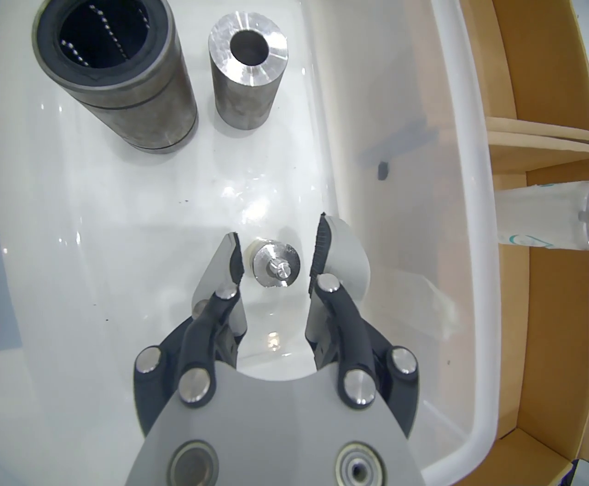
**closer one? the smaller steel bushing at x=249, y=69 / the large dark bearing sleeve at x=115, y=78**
large dark bearing sleeve

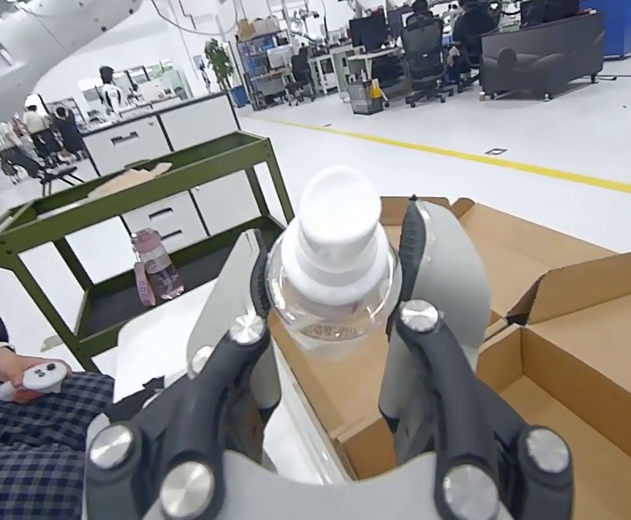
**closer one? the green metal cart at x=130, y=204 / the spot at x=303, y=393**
spot at x=303, y=393

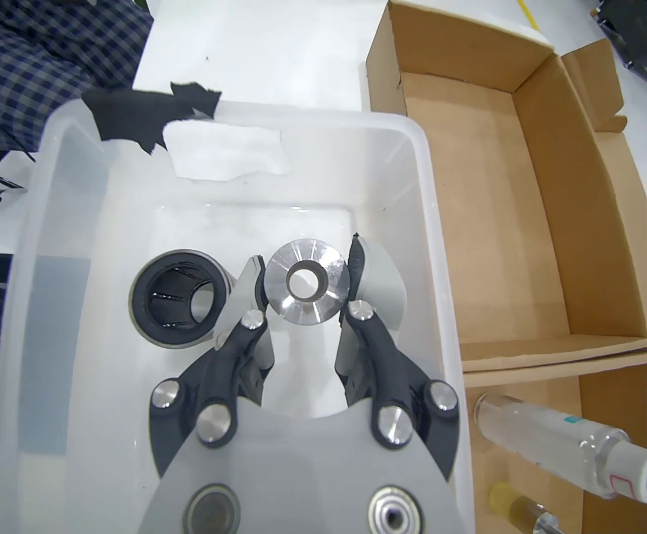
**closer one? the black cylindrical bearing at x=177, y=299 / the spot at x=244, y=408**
spot at x=244, y=408

